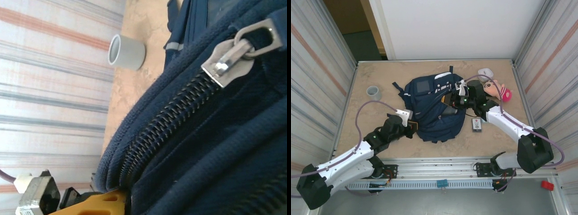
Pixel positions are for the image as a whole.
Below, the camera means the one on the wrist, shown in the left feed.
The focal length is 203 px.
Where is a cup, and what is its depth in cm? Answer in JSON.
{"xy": [126, 51], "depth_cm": 47.9}
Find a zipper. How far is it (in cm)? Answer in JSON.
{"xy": [183, 108], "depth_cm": 6.6}
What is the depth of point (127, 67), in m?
0.521
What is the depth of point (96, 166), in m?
0.790
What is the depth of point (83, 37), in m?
0.683
